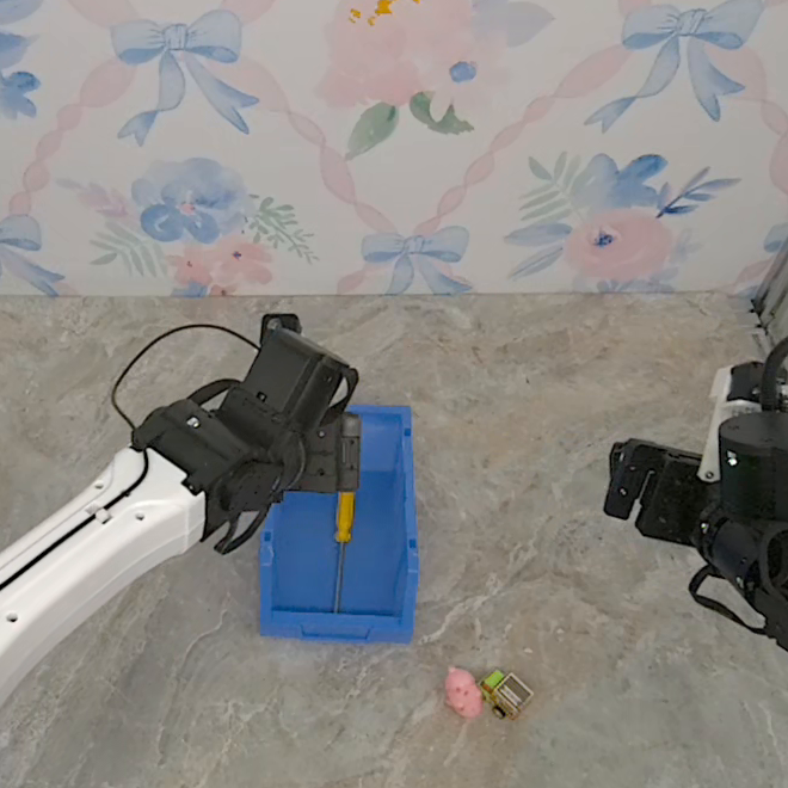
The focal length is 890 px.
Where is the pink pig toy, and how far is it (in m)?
(461, 690), 0.861 m
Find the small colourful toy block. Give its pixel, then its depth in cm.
(505, 695), 85.2 cm
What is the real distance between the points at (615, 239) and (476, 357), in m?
0.246
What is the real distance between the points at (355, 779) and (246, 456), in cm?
43.3
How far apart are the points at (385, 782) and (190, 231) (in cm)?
70.5
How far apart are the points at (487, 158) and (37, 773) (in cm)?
84.1
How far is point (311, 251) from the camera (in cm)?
120.7
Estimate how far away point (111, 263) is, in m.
1.212
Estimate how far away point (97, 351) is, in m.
1.171
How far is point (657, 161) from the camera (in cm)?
109.2
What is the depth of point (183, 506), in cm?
53.6
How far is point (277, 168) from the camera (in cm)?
110.5
